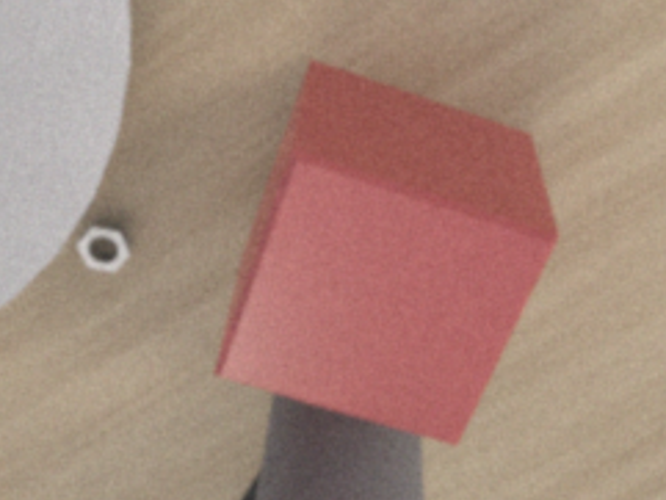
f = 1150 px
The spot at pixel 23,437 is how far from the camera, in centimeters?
It's about 27.6 centimeters away.
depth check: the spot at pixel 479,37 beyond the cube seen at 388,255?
yes
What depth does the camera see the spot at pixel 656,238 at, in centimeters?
Estimated at 24.3 centimeters.
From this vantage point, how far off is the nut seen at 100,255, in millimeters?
The camera is 248 millimeters from the nut seen at 100,255.
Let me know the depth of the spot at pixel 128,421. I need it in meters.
It's 0.272 meters away.
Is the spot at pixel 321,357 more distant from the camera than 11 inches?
no
